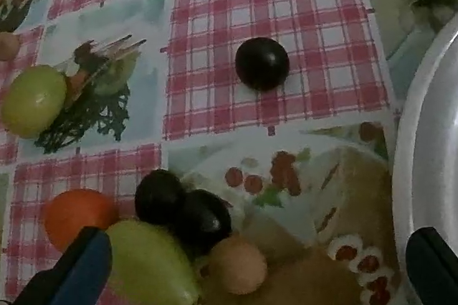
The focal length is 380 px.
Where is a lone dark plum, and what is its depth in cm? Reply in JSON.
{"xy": [261, 64], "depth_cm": 18.8}
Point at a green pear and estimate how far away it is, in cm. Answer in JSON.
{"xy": [151, 274], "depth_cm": 14.9}
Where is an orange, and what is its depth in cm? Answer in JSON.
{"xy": [79, 215], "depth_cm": 16.6}
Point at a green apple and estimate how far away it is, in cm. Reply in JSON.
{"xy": [33, 99], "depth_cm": 21.0}
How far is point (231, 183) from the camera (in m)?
0.189
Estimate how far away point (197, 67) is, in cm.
22.1
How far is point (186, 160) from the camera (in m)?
0.200
